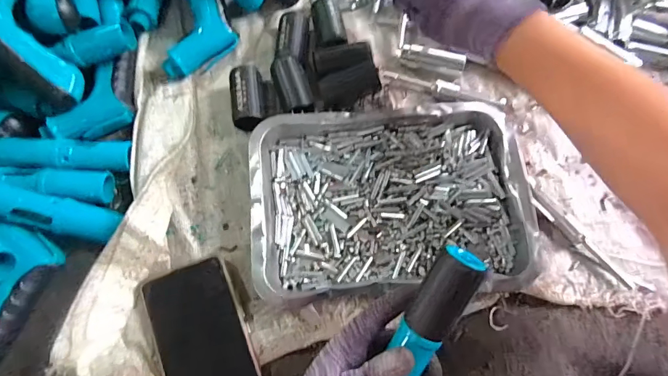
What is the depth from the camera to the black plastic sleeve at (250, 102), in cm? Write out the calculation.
Opposite edges: (245, 64), (250, 131)
Physical span parallel to the image plane ≈ 7.0 cm
Span in the image = √((250 - 245)² + (131 - 64)²) = 67 px
Focal length ≈ 420 px
Depth = focal length × physical span / span in the image = 420 × 7.0 / 67 = 43.9 cm
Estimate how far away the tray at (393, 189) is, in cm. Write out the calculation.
Opposite edges: (250, 207), (530, 194)
Physical span parallel to the image plane ≈ 26.4 cm
Span in the image = √((530 - 250)² + (207 - 194)²) = 280 px
Depth = focal length × physical span / span in the image = 420 × 26.4 / 280 = 39.6 cm
